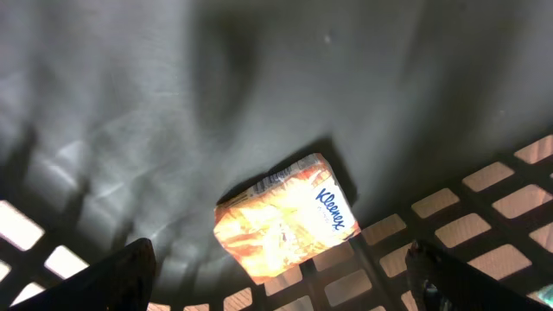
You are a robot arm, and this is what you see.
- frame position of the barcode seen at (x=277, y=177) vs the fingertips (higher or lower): higher
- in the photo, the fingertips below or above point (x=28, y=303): above
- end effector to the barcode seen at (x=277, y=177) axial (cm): 7.1
